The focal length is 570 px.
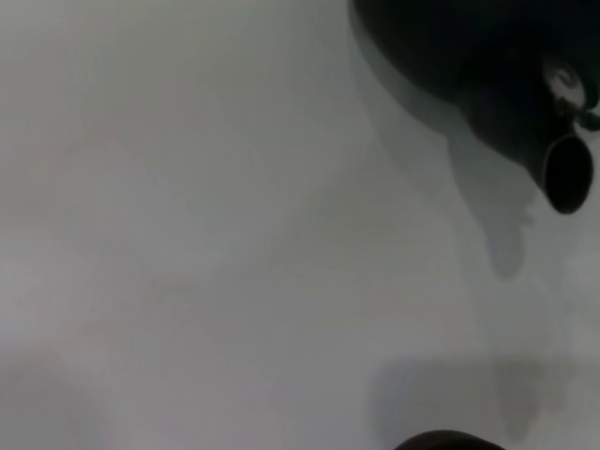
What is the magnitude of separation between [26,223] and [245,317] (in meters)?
0.08

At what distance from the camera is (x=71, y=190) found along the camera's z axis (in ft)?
0.67

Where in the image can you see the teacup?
[442, 443]

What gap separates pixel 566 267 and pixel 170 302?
154 millimetres

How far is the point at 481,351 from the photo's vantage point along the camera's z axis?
0.710 ft

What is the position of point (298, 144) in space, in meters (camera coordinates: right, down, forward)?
(-0.003, -0.032, 0.220)

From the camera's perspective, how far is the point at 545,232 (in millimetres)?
228

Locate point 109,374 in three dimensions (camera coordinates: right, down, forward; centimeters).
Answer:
(-6.7, 5.0, 19.5)

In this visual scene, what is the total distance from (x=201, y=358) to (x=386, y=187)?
3.73 inches

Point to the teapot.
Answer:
[450, 55]

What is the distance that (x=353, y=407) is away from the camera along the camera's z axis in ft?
0.67

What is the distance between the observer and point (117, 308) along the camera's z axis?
19.9 centimetres

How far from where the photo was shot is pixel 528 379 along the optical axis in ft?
0.71

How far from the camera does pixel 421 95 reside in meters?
0.23

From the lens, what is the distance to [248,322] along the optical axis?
0.673 ft

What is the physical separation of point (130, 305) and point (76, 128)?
0.07m
